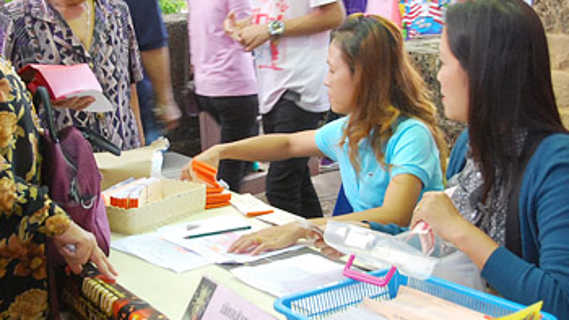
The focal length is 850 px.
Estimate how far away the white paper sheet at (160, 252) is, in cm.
235.2
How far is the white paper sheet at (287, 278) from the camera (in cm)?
209.0
